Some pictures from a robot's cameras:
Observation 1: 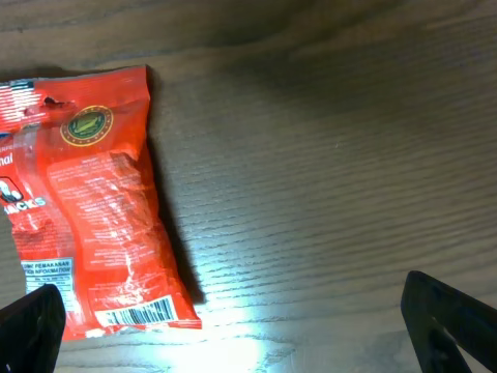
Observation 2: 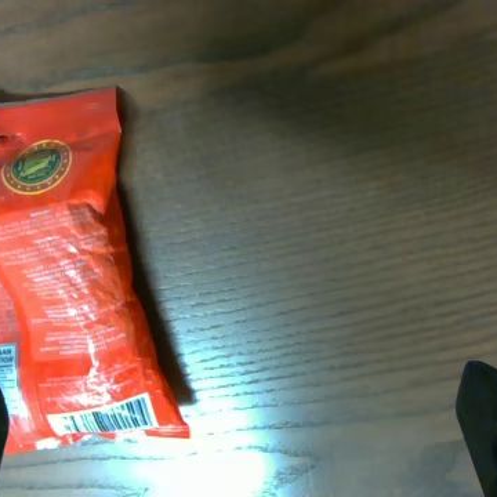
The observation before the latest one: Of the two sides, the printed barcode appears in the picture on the left.
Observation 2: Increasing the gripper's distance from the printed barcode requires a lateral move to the right.
